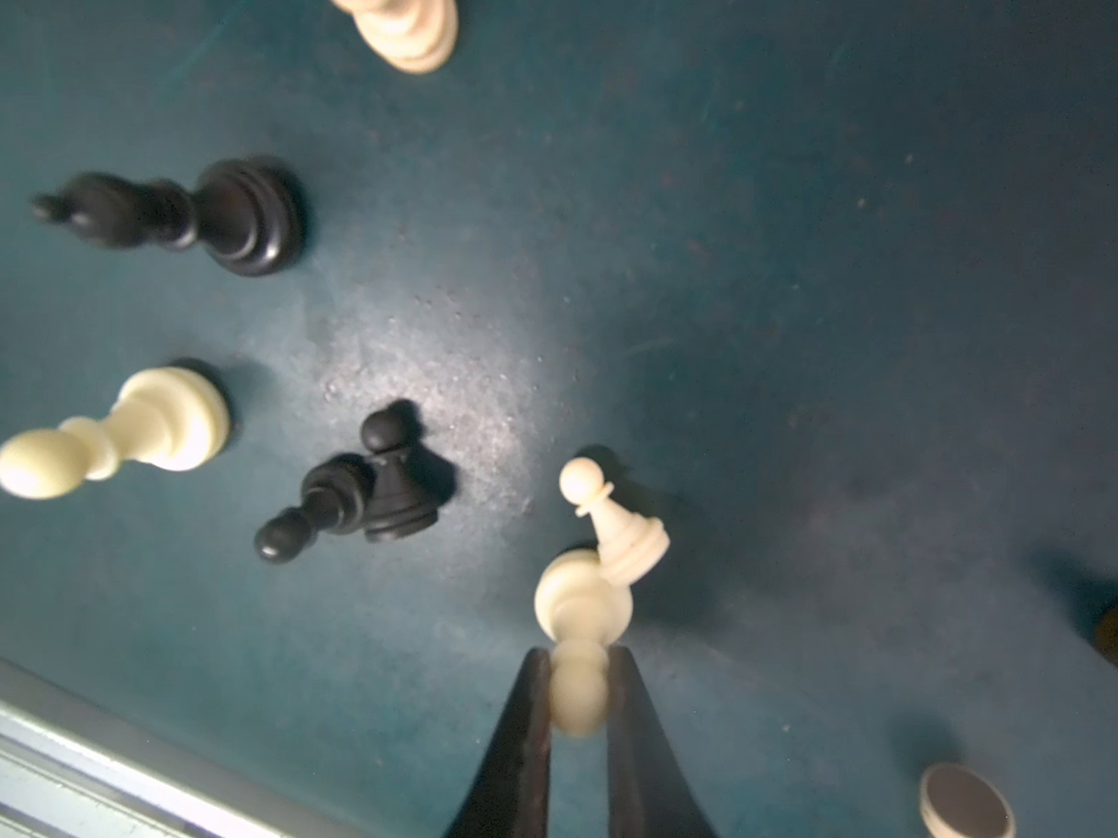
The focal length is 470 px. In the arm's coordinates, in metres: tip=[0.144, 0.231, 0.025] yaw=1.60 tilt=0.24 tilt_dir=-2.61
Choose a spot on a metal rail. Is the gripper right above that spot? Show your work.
Metal rail: pixel (31, 726)
Going straight down, the gripper lands at: (566, 680)
Offset right in the image: about -0.161 m
Offset up in the image: about -0.048 m
Image right, in the arm's axes = (cos(yaw), sin(yaw)) = (cos(1.60), sin(1.60)) = (-0.029, 1.000)
Image up, in the arm's axes = (-sin(yaw), cos(yaw)) = (-1.000, -0.029)
Move = offset right * image right + offset up * image up = -0.161 * (-0.029, 1.000) + (-0.048) * (-1.000, -0.029) = (0.053, -0.160) m
Goal = tip + move = (0.144, 0.231) + (0.053, -0.160) = (0.197, 0.071) m
Distance to move = sqrt(0.053^2 + (-0.160)^2) = 0.169 m
Lined up (within 0.02 m)? 0.169 >= 0.02, so no
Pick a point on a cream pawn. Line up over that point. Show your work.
Cream pawn: pixel (612, 516)
Going straight down, the gripper lands at: (566, 680)
Offset right in the image: about 0.009 m
Offset up in the image: about 0.030 m
Image right, in the arm's axes = (cos(yaw), sin(yaw)) = (cos(1.60), sin(1.60)) = (-0.029, 1.000)
Image up, in the arm's axes = (-sin(yaw), cos(yaw)) = (-1.000, -0.029)
Move = offset right * image right + offset up * image up = 0.009 * (-0.029, 1.000) + 0.030 * (-1.000, -0.029) = (-0.030, 0.008) m
Goal = tip + move = (0.144, 0.231) + (-0.030, 0.008) = (0.114, 0.239) m
Distance to move = sqrt((-0.030)^2 + 0.008^2) = 0.031 m
Lined up already (within 0.02 m)? 0.031 >= 0.02, so no
